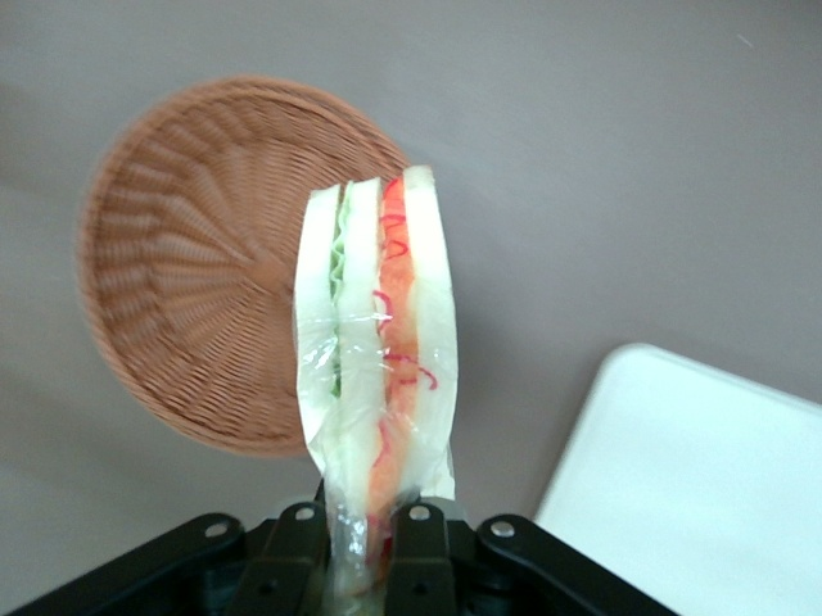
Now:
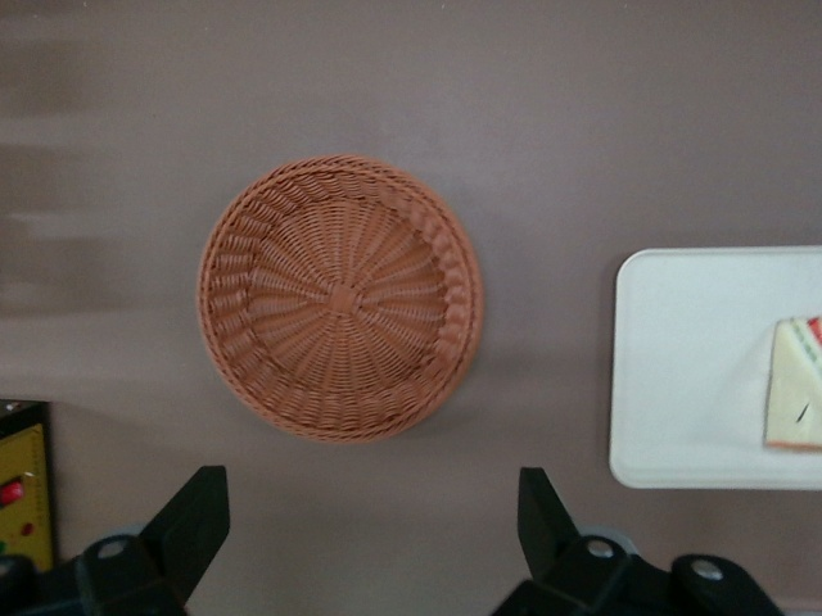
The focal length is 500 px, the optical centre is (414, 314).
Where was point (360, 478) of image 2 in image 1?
[224, 484]
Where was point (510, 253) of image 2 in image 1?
[492, 290]
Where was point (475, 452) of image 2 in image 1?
hidden
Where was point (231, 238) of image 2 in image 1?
[155, 146]
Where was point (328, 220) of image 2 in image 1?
[287, 169]
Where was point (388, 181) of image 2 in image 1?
[371, 149]
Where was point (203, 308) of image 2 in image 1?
[88, 221]
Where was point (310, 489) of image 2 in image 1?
[162, 476]
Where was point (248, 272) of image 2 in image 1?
[165, 196]
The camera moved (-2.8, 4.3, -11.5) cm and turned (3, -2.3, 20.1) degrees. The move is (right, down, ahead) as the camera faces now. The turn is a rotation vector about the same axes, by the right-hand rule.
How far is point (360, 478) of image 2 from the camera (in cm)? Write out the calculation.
Match in image 1: (224, 484)
Lens distortion: small
Corrected for the turn = (224, 484) rotated by (-3, 2.3, -20.1) degrees = (317, 564)
Shift in y = 564 − 478 = 86 px
Pixels from centre = 564 − 314 = 250 px
Depth = (focal length × move down − pixels from centre × move ahead) ÷ shift = (500 × 4.3 − 250 × (-11.5)) ÷ 86 = (2150 − (-2875)) ÷ 86 = 5025 ÷ 86 = 58.4 cm
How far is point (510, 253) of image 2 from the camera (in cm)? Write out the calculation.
Match in image 1: (492, 290)
Lens distortion: small
Corrected for the turn = (492, 290) rotated by (-3, 2.3, -20.1) degrees = (504, 287)
Shift in y = 287 − 253 = 34 px
Pixels from centre = 287 − 314 = -27 px
Depth = (focal length × move down − pixels from centre × move ahead) ÷ shift = (500 × 4.3 − (-27) × (-11.5)) ÷ 34 = (2150 − 310.5) ÷ 34 = 1839.5 ÷ 34 = 54.1 cm
